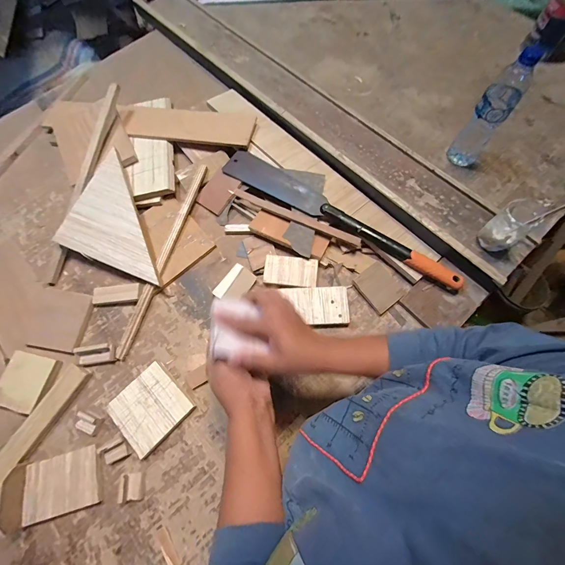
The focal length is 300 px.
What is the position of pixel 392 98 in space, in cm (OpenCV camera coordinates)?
(29.5, -49.6, 79.5)

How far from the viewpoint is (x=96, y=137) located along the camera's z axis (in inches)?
26.48

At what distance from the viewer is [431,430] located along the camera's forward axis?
0.790ft

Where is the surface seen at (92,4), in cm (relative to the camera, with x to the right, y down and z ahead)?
(-82.5, -120.6, 128.2)

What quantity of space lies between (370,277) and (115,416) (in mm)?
537

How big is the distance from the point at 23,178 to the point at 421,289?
96.1 cm

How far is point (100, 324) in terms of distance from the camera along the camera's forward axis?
603mm

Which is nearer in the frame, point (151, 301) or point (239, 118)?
point (151, 301)

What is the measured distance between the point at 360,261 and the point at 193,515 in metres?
0.55

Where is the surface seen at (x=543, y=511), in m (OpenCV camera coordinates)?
(0.142, 0.124, 0.160)

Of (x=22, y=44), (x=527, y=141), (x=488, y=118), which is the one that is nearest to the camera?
(x=488, y=118)

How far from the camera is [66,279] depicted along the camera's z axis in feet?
2.11

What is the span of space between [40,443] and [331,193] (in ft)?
2.42

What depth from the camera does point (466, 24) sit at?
0.84 m

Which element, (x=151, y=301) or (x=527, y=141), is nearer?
(x=151, y=301)

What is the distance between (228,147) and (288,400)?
1.908 feet

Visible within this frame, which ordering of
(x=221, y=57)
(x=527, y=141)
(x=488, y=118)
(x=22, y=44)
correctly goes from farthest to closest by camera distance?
(x=22, y=44) > (x=221, y=57) > (x=527, y=141) > (x=488, y=118)

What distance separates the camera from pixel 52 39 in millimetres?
1320

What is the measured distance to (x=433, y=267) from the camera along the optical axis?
57.3cm

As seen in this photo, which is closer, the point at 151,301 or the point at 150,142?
the point at 151,301

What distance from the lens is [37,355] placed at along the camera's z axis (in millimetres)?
568

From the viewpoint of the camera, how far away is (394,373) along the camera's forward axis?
0.34 m

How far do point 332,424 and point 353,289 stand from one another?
32.1 centimetres
